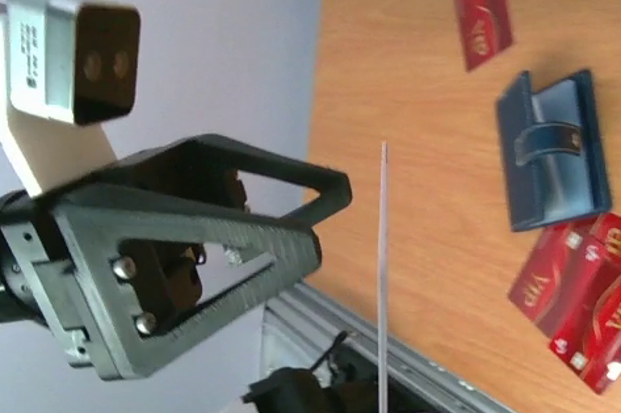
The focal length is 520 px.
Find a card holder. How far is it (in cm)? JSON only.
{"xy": [549, 133], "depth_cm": 33.1}
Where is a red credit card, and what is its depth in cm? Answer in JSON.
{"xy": [482, 12], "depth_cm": 43.8}
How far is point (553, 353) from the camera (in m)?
0.398
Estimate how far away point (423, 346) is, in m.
0.523
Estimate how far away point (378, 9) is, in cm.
55.3
